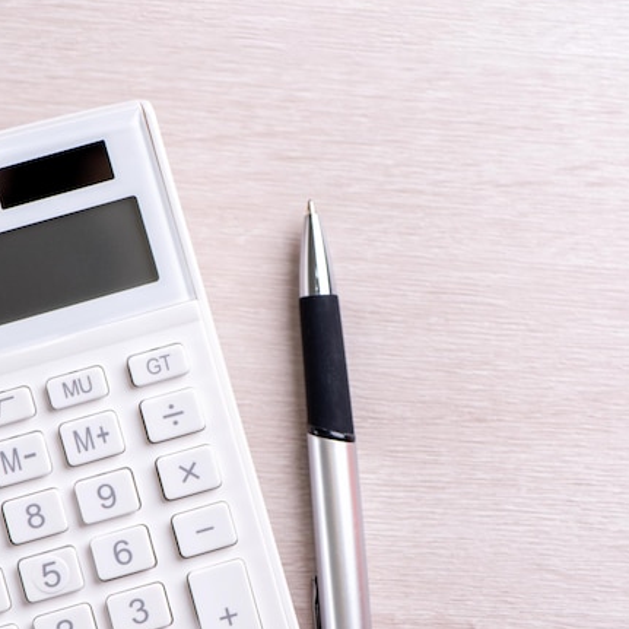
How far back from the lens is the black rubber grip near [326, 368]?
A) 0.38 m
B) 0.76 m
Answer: A
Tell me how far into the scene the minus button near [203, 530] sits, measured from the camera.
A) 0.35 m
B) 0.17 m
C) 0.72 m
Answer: A
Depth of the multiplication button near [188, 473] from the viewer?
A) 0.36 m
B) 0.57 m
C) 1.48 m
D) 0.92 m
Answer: A
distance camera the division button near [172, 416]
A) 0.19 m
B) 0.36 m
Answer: B
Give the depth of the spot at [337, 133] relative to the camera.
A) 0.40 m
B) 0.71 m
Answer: A
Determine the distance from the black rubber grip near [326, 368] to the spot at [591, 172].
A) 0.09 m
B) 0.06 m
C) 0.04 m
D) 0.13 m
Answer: A
